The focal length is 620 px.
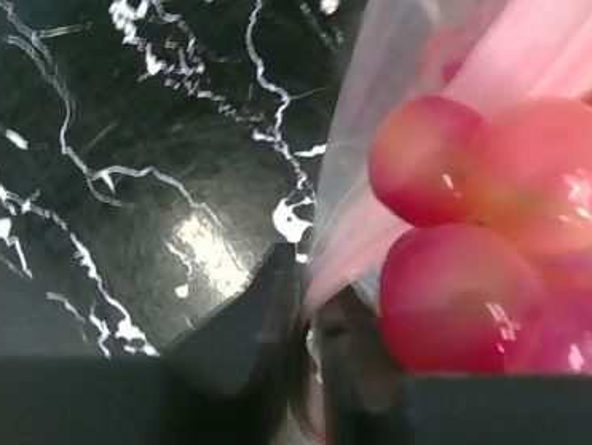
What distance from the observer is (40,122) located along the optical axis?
0.262 meters

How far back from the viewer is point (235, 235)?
26.9 centimetres

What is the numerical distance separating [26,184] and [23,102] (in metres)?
0.035

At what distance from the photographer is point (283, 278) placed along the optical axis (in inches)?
4.61

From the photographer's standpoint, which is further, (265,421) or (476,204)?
(476,204)

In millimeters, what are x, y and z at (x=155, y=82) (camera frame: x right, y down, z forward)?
(-58, -58, 257)

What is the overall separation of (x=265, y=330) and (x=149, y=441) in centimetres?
6.0

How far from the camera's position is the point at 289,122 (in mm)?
258

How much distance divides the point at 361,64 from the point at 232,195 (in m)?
0.077

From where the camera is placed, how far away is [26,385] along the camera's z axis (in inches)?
1.37

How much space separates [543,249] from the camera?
8.6cm

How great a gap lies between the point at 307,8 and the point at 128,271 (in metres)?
0.136

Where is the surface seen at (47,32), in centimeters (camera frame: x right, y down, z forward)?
(-10.3, -7.9, 25.5)

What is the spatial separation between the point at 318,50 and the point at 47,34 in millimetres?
112

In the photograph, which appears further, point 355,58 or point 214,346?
point 355,58

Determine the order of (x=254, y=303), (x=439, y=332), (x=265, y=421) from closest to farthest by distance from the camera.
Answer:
(x=265, y=421) → (x=439, y=332) → (x=254, y=303)

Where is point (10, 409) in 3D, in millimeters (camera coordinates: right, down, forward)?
(-15, 10, 34)

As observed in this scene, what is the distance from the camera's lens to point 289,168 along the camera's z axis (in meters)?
0.262

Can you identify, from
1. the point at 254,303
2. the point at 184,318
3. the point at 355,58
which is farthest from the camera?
the point at 184,318

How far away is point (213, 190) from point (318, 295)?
0.538ft

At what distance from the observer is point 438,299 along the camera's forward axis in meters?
0.082

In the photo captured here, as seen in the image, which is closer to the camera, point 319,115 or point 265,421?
point 265,421

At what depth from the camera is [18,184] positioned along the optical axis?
0.269 m
